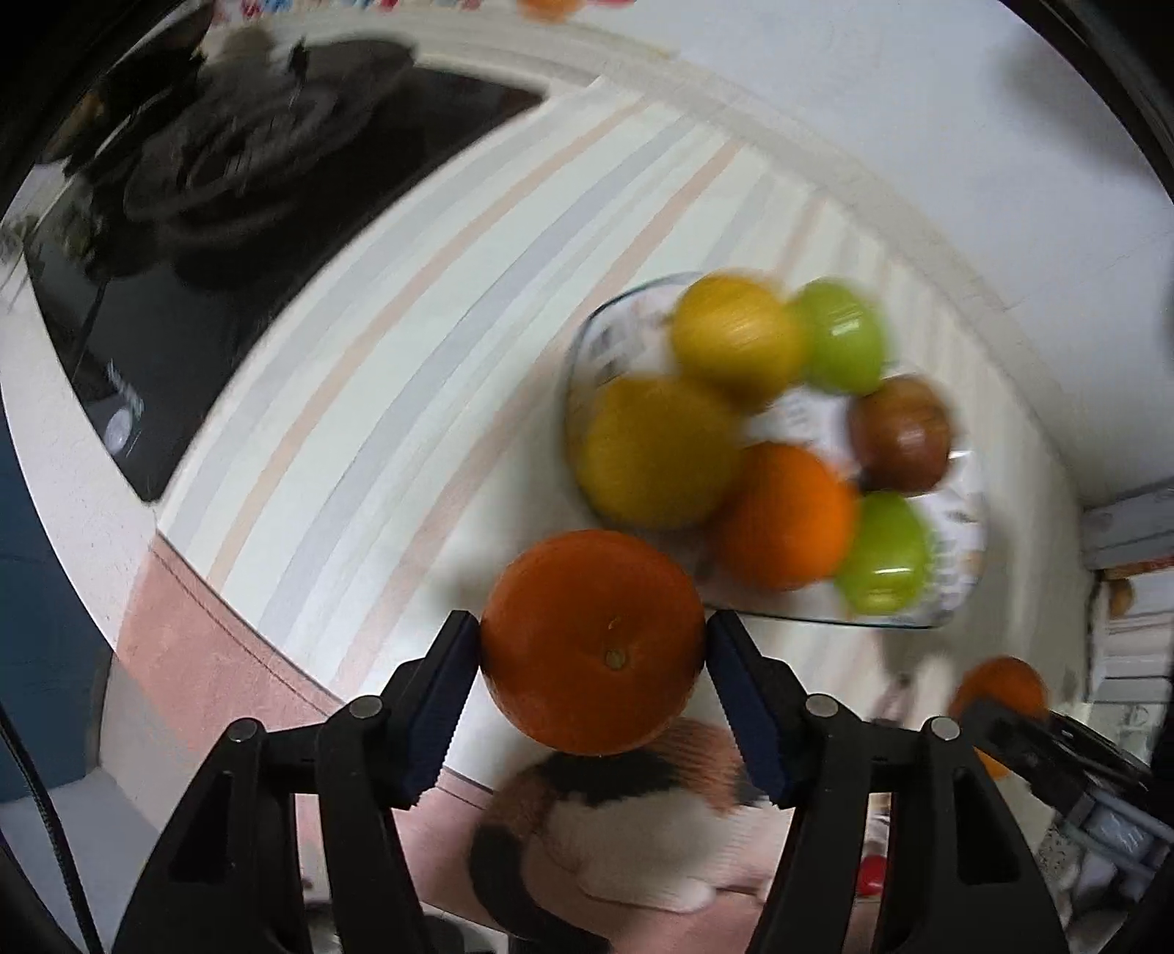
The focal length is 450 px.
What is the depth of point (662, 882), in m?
0.181
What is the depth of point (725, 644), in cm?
9.3
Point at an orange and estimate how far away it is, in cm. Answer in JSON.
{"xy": [593, 624], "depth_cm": 9.6}
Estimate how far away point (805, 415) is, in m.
0.237
